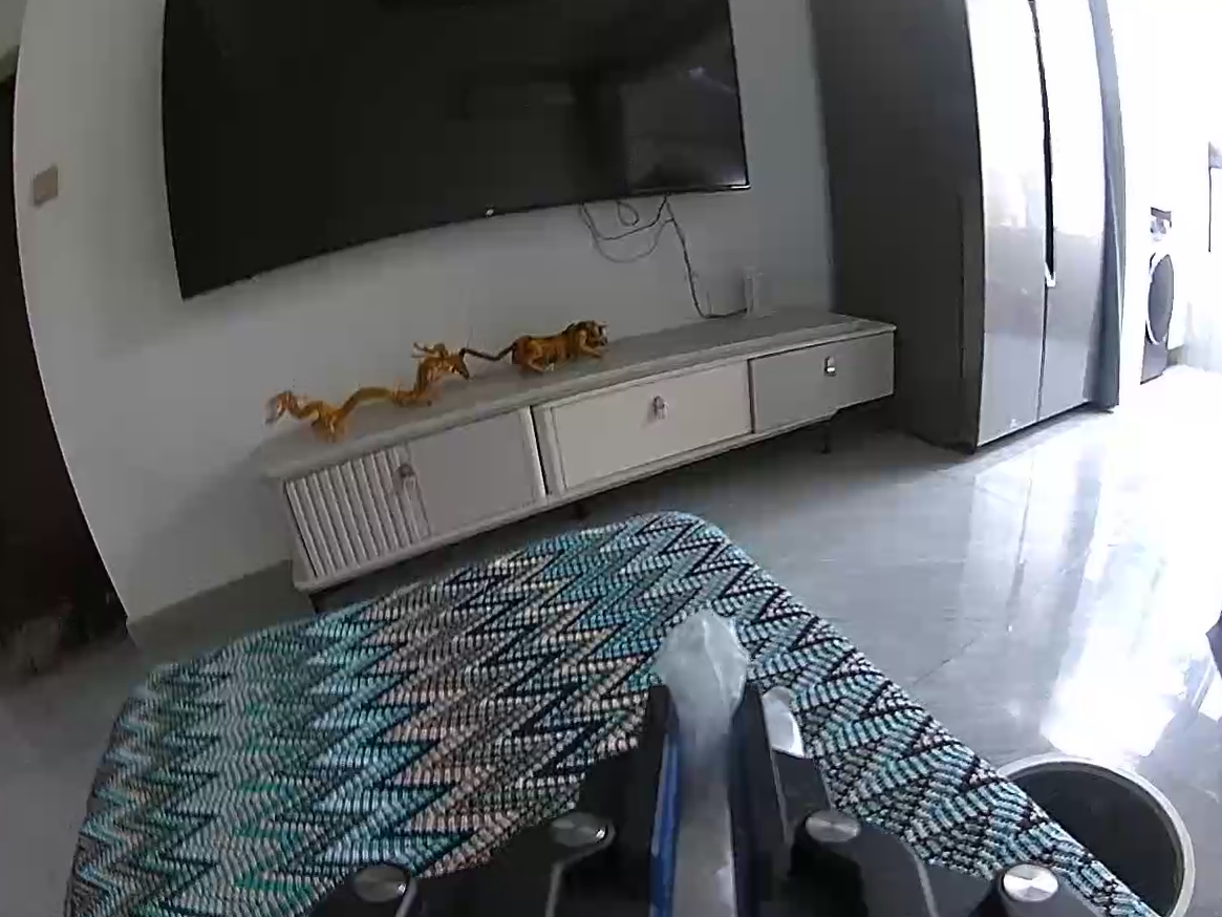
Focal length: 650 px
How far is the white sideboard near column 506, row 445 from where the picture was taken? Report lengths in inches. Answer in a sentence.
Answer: The distance from the camera to the white sideboard near column 506, row 445 is 55 in.
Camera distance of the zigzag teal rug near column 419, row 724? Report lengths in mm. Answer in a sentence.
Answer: The zigzag teal rug near column 419, row 724 has a depth from the camera of 383 mm.
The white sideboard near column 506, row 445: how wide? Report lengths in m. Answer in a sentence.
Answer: The estimated width of the white sideboard near column 506, row 445 is 0.31 m.
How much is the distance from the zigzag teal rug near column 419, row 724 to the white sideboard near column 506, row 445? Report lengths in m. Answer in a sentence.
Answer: Going straight from the zigzag teal rug near column 419, row 724 to the white sideboard near column 506, row 445 covers 1.09 m.
